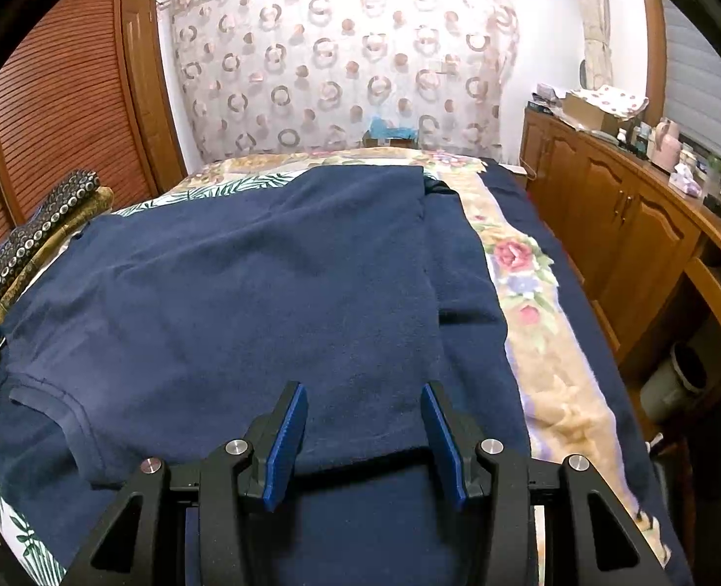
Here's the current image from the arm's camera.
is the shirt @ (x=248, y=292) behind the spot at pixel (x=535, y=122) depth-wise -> no
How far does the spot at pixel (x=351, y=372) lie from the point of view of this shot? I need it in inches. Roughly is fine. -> 5
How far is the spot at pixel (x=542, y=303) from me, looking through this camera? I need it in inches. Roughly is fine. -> 21
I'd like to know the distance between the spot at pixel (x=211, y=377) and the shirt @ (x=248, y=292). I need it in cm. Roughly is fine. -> 6
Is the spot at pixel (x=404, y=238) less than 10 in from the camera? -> yes
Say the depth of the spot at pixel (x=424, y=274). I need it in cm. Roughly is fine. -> 18
